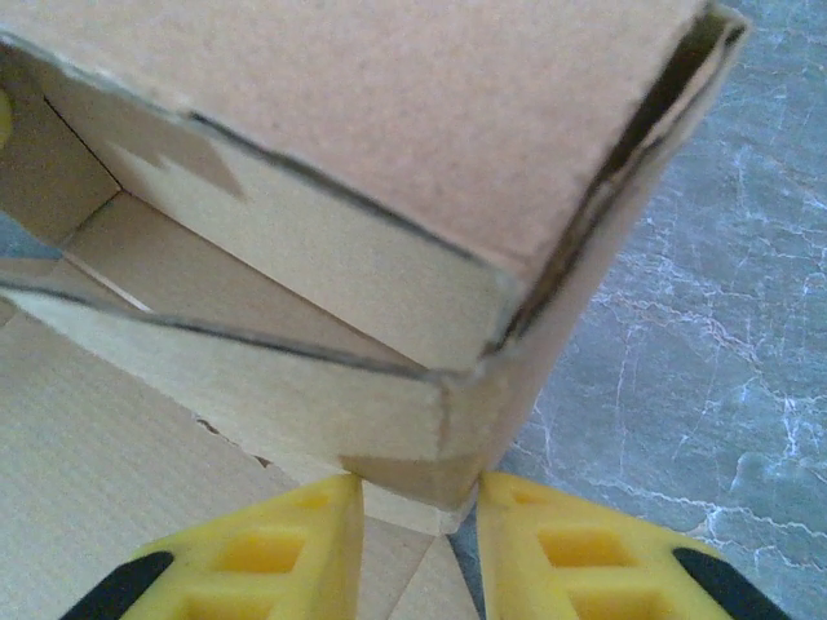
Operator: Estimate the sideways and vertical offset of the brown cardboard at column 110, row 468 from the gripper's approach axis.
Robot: 11 cm to the left and 6 cm down
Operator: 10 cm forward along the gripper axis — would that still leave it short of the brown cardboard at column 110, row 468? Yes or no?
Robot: No
